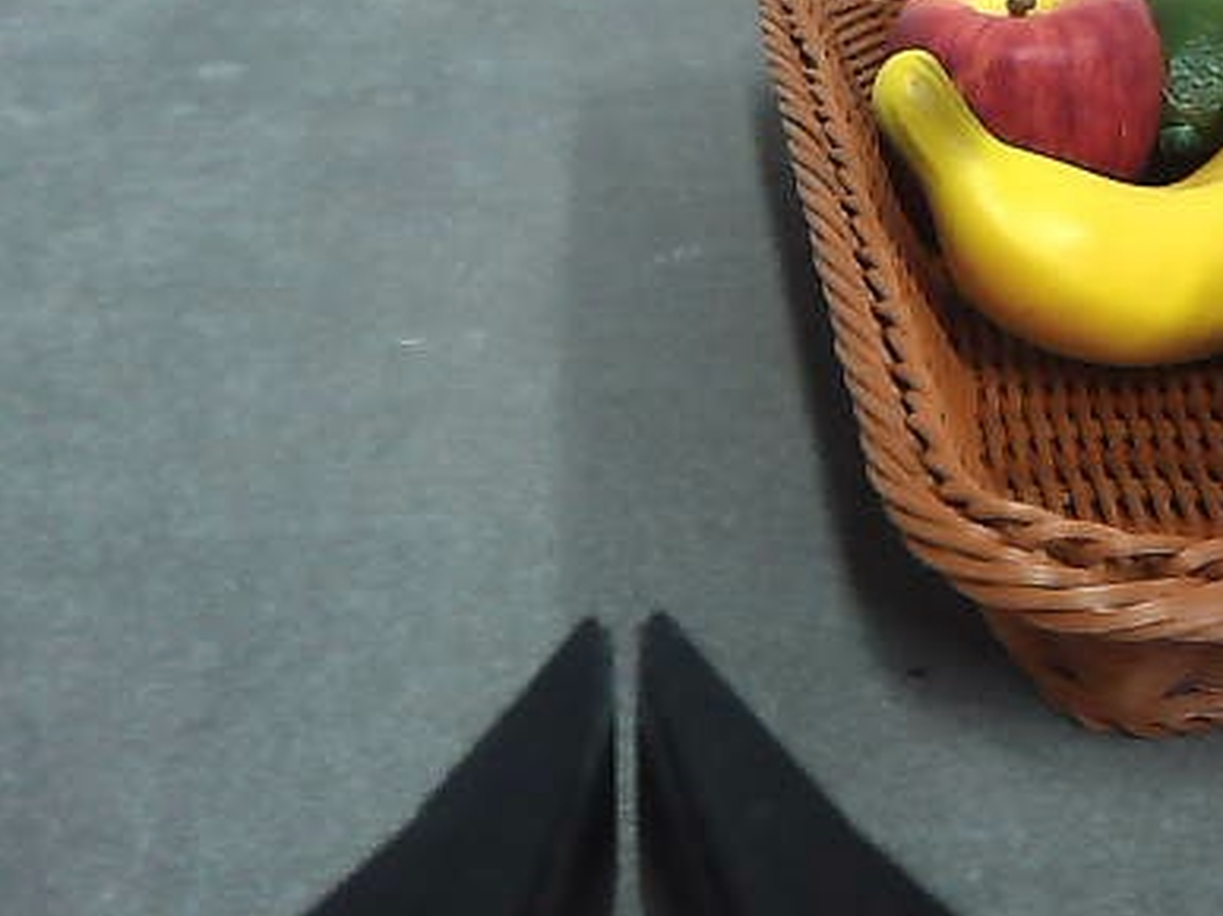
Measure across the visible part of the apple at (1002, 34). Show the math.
Actual size ≈ 6.3 cm
Edges: (909, 3), (1161, 87)
Size in pixels = sqrt((1161 - 909)^2 + (87 - 3)^2) = 266 px
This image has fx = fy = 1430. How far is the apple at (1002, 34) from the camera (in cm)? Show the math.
Distance = focal length * actual size / size in pixels = 1430 * 6.3 / 266 = 33.9 cm
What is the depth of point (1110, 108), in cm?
33.7
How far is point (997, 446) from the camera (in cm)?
30.8
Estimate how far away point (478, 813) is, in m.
0.089
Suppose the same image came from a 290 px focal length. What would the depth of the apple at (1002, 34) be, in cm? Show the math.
Distance = focal length * actual size / size in pixels = 290 * 6.3 / 266 = 6.9 cm
